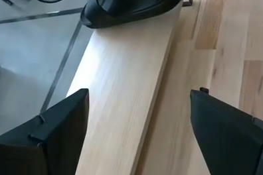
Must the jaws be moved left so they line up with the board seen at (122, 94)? yes
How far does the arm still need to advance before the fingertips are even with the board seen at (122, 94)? 24.9 cm.
